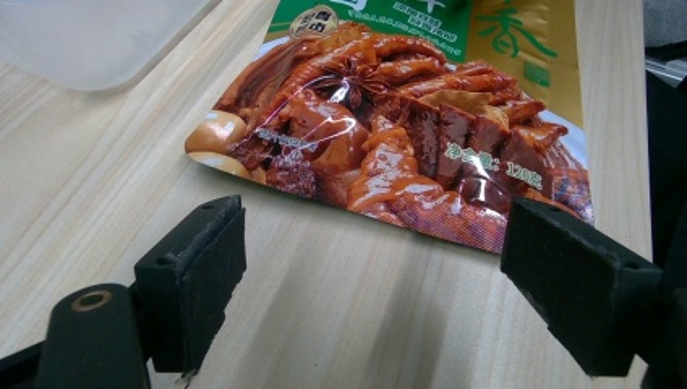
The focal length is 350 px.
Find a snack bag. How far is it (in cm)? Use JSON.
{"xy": [379, 117], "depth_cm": 14.7}
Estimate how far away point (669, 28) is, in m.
1.27
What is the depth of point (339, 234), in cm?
13.6
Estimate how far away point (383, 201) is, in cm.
13.6
